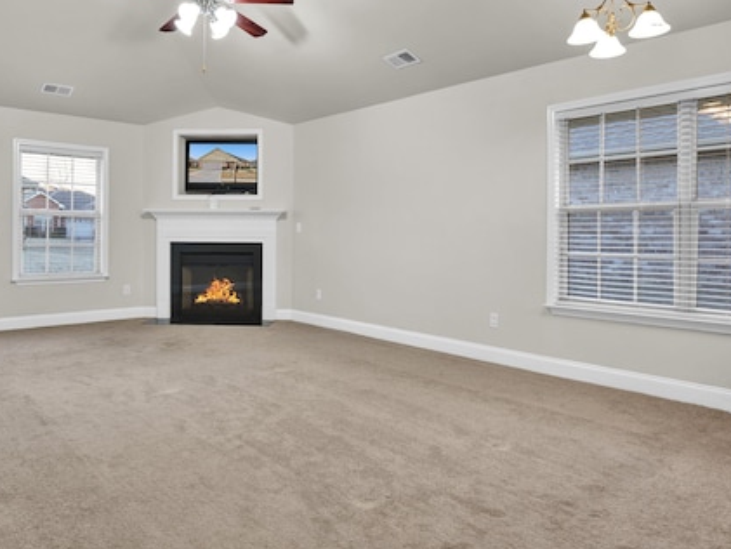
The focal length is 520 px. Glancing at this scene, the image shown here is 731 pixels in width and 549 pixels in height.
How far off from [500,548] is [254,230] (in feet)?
17.7

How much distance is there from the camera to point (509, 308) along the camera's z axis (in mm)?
4636

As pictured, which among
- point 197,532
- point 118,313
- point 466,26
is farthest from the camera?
point 118,313

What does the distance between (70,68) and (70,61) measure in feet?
0.41

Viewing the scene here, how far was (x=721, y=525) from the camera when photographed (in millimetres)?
2143

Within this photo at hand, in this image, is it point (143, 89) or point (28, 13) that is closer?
point (28, 13)

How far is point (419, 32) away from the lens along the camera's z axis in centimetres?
422

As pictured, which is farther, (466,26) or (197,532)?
(466,26)

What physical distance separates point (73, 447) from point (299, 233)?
4302 mm

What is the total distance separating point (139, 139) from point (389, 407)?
17.6 feet

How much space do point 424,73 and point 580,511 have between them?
3902 mm

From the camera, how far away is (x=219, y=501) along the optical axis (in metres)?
2.29

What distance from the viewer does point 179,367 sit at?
450 centimetres

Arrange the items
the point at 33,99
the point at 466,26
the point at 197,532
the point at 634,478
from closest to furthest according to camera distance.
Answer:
the point at 197,532
the point at 634,478
the point at 466,26
the point at 33,99

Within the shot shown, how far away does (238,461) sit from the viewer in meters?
2.67

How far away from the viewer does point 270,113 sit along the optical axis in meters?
6.53

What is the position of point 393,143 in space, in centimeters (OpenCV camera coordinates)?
(30, -143, 555)

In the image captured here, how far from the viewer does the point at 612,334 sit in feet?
13.2

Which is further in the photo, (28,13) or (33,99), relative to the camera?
(33,99)

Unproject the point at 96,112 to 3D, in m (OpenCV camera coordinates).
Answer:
(-3.34, -2.02, 6.35)

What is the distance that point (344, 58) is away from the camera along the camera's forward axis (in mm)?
4854

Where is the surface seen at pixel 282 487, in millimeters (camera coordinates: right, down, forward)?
(-376, 952, 2405)

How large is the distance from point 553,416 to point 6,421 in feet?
11.1
